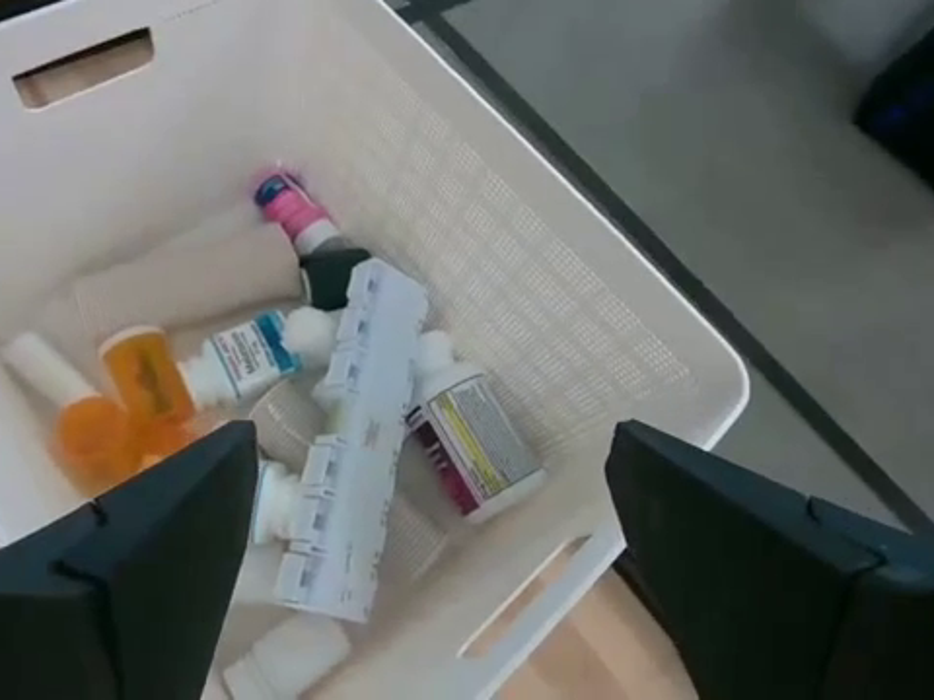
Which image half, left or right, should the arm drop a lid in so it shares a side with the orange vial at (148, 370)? left
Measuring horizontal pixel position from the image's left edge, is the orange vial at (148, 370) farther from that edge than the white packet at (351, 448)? no
